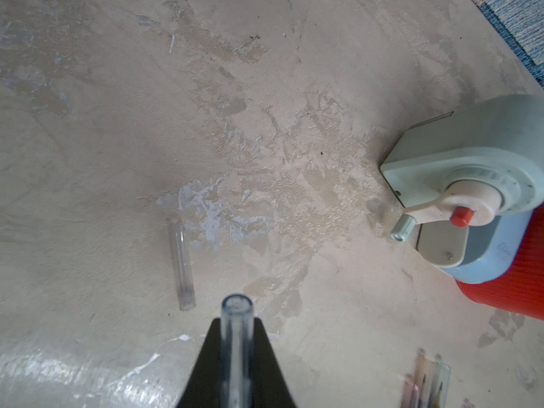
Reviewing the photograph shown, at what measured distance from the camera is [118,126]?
0.416 ft

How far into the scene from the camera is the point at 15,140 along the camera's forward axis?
104 mm

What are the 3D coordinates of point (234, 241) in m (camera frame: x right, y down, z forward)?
(-0.026, 0.023, 0.157)

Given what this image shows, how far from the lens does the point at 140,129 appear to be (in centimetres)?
13.2

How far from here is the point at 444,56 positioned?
27.9 cm

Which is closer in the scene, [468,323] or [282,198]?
[282,198]

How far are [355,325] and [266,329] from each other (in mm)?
79

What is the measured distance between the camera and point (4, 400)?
0.099 m

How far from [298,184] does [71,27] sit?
168 millimetres

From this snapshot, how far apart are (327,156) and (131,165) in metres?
0.144

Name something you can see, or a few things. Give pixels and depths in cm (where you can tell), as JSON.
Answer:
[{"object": "clear cover", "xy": [236, 306]}, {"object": "sharpener", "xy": [483, 164], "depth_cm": 15.9}]

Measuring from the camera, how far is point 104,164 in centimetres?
12.3

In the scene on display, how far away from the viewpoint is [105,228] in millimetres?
122

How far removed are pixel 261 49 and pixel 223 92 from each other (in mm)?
47

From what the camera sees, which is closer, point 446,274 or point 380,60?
point 380,60

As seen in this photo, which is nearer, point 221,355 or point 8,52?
point 221,355

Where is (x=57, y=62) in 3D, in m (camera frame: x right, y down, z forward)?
(-0.119, -0.074, 0.114)

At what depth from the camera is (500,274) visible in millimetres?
210
